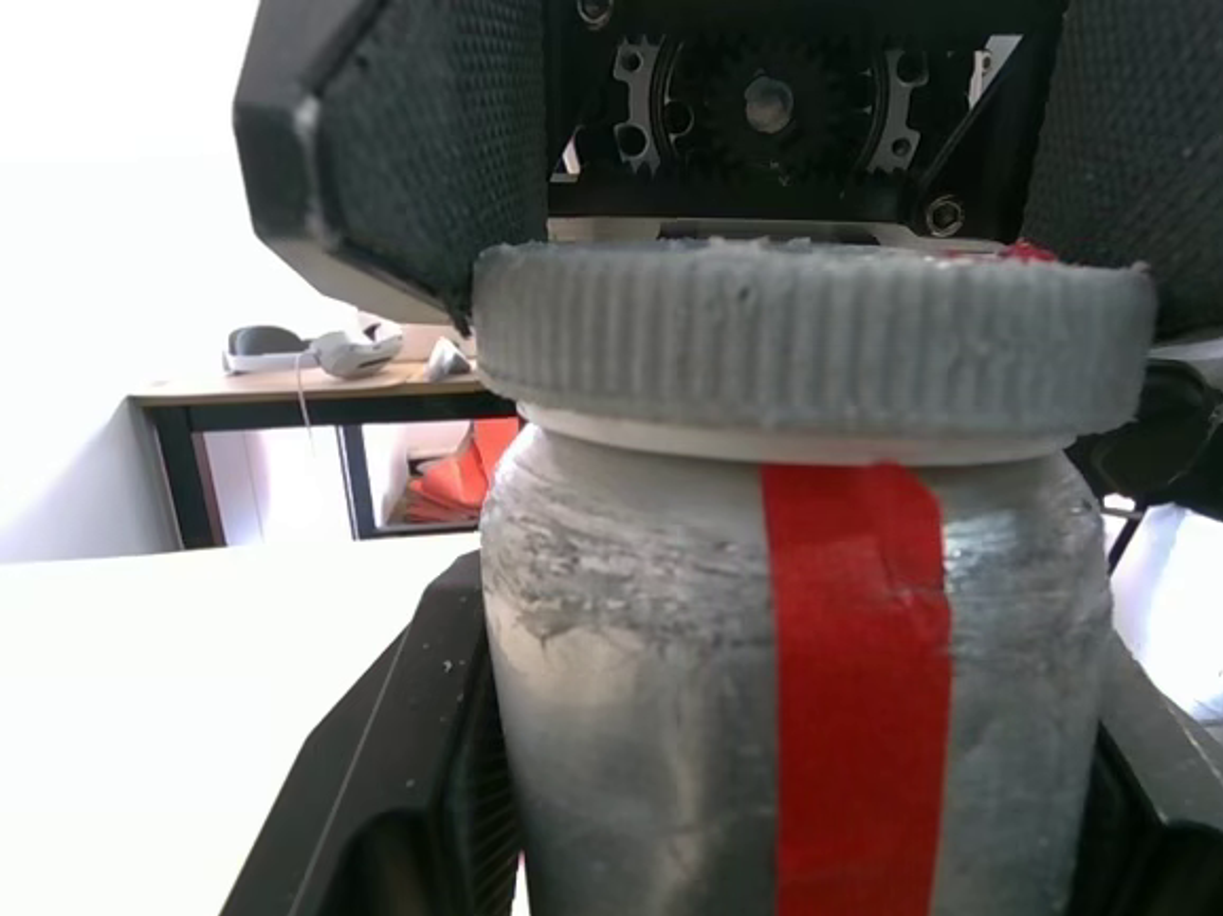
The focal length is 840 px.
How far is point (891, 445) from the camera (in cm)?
5.7
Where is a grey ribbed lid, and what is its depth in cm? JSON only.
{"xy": [811, 339], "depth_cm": 5.5}
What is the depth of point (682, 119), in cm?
11.0
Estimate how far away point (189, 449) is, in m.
1.07
